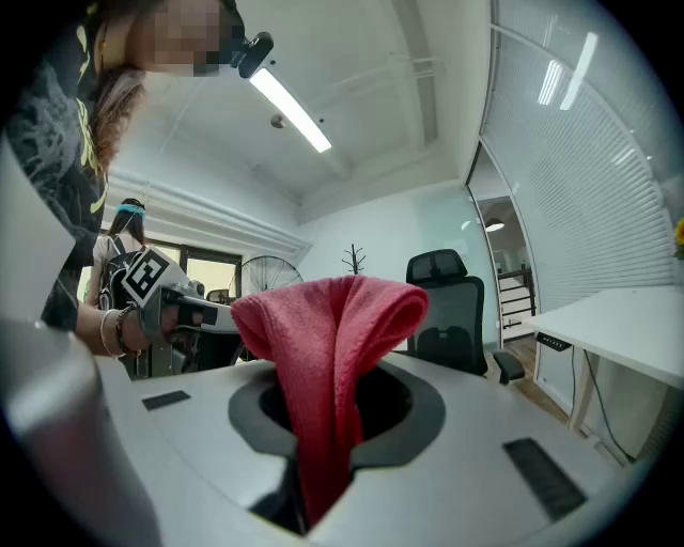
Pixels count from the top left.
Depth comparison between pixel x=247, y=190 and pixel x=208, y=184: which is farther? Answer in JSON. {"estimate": "pixel x=247, y=190"}
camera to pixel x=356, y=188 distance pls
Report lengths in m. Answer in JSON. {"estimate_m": 2.77}
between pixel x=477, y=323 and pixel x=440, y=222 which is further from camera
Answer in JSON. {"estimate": "pixel x=440, y=222"}
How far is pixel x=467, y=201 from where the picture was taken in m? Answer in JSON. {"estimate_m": 1.86}
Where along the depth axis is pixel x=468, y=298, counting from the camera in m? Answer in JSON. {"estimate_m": 0.78}
